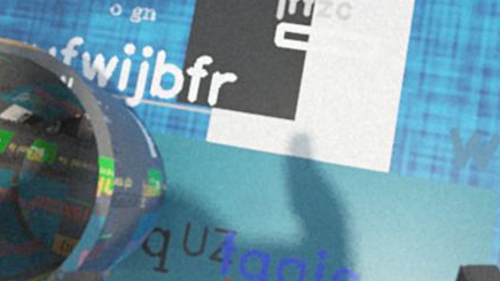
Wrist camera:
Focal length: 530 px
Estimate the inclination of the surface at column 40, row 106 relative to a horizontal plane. Approx. 85°
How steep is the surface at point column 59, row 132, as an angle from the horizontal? Approx. 0°
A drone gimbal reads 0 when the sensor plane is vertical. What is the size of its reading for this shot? Approx. 82°
